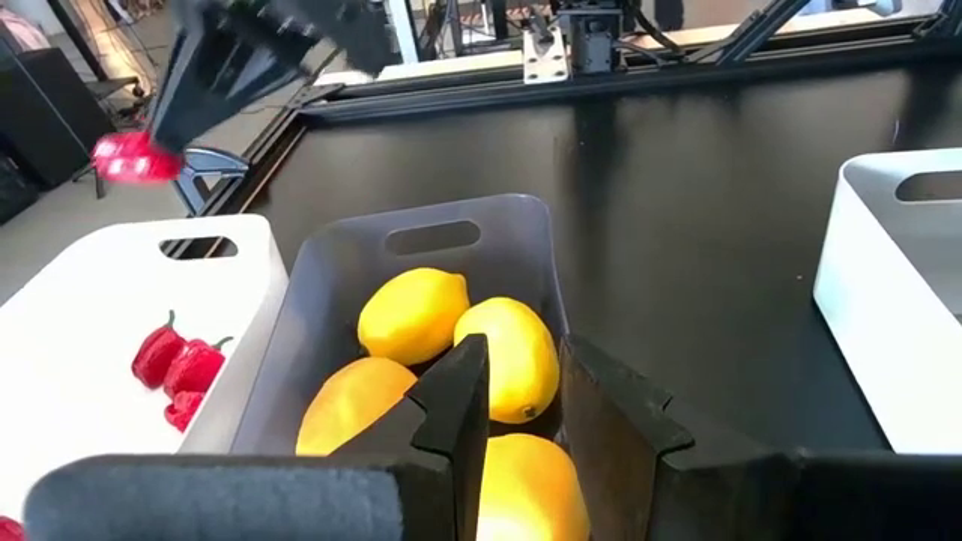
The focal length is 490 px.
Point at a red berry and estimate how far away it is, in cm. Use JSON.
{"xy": [178, 412], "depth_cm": 25.9}
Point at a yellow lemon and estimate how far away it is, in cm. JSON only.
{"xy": [366, 388], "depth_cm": 21.4}
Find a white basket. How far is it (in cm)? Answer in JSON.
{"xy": [81, 412], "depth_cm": 29.9}
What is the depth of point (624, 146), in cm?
45.4
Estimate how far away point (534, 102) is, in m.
0.552
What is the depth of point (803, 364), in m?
0.261
